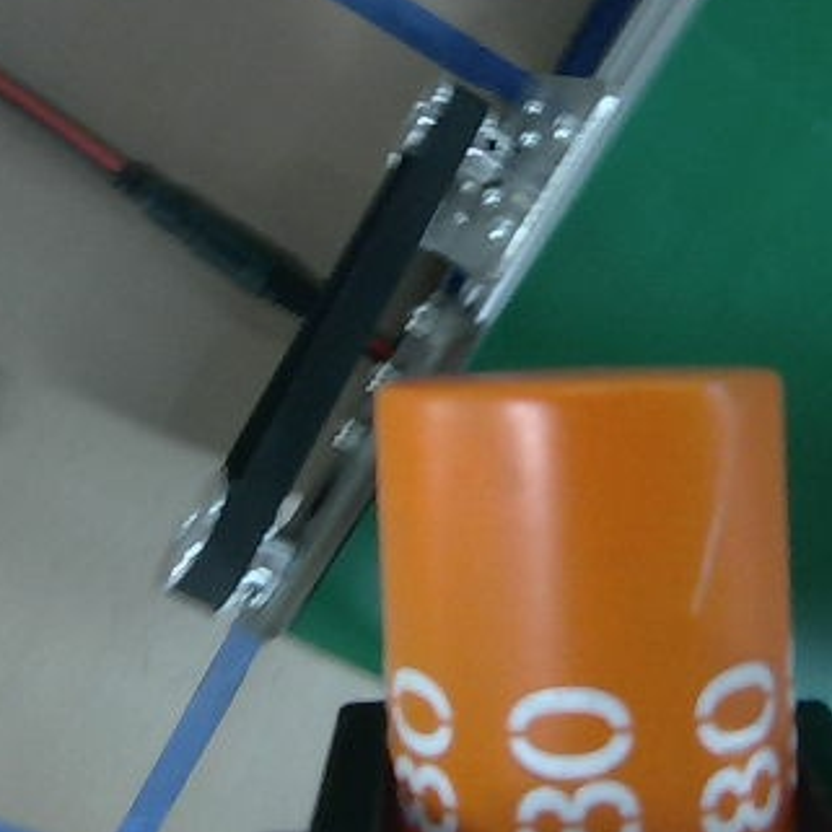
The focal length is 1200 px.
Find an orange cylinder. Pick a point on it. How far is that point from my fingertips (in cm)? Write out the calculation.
Where the fingertips would meet: pixel (579, 770), depth: about 16.0 cm
Orange cylinder: pixel (581, 646), depth: about 12.0 cm
Ahead = object depth - fingertip depth = 12.0 - 16.0 = -4.0 cm
Right of the fingertips: about -0.3 cm
Down from the fingertips: about -2.7 cm
Straight-line distance = sqrt(ahead^2 + right^2 + down^2) = sqrt((-4.0)^2 + (-0.3)^2 + (-2.7)^2) = 4.8 cm
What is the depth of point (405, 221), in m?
0.262
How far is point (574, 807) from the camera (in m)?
0.121
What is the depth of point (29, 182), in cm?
28.7
